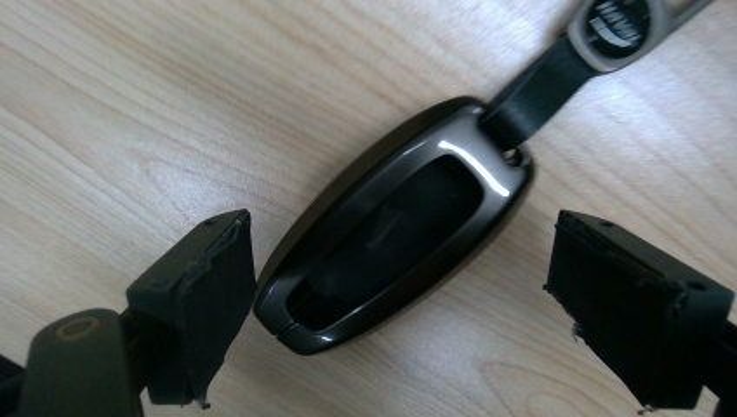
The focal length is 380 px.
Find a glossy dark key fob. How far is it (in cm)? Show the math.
Position in the image: (411, 209)
Endpoints: (270, 329), (492, 139)
Size in pixels = sqrt((492 - 270)^2 + (329 - 139)^2) = 292 px
True size: about 8.0 cm
Depth = focal length * true size / size in pixels = 380 * 8.0 / 292 = 10.4 cm
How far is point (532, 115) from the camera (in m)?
0.091
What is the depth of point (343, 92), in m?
0.107
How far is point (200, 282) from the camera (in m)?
0.068
